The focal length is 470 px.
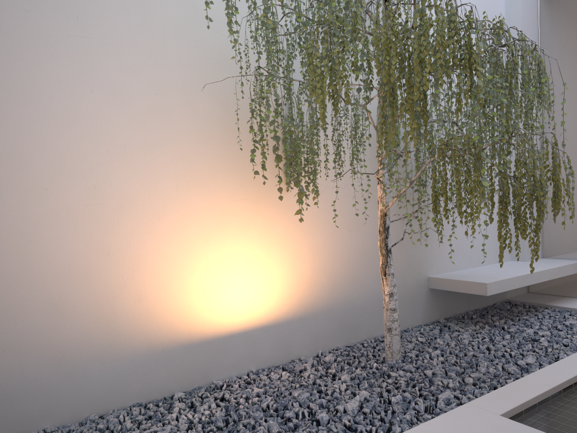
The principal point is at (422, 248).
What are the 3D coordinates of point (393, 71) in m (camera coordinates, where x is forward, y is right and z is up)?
(2.04, -0.14, 0.76)

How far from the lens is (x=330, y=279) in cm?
355

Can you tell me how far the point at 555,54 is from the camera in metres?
4.68

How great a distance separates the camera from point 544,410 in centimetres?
239

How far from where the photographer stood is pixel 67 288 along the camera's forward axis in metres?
2.50

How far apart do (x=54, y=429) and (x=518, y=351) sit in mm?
2708

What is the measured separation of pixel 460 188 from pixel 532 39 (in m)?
3.06

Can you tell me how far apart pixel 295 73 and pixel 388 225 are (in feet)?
4.13

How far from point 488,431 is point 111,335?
2124mm

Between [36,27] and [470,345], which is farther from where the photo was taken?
[470,345]

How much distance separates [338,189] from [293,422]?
1.77m

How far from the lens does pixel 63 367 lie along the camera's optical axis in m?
2.50

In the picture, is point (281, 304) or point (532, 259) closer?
point (532, 259)

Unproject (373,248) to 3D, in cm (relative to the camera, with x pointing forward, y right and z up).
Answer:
(380, -38, 0)

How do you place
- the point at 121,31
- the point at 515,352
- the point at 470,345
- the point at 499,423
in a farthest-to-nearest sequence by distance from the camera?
the point at 470,345
the point at 515,352
the point at 121,31
the point at 499,423

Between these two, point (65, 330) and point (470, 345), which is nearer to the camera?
point (65, 330)

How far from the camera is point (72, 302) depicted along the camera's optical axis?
2.52m

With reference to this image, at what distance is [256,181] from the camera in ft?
10.3

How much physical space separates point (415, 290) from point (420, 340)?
0.56 m

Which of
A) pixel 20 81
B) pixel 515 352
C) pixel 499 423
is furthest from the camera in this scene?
pixel 515 352

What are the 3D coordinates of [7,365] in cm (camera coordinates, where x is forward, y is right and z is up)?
(236, -205, -58)

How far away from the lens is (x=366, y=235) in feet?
12.3

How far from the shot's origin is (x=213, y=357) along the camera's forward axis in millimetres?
3011
